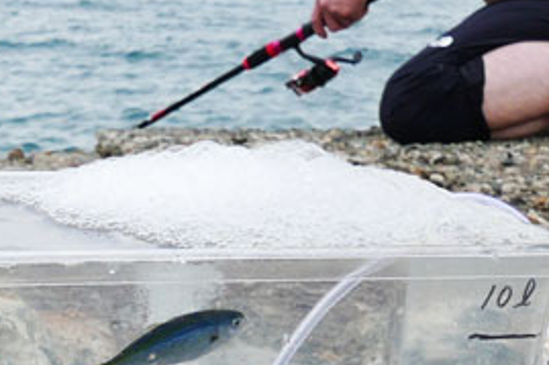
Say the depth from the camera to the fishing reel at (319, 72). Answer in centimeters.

295.2 cm.

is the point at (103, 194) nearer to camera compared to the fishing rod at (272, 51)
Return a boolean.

True

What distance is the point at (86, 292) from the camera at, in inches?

47.4 in.

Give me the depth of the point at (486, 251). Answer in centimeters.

127.8 cm.

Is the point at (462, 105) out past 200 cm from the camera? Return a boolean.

True

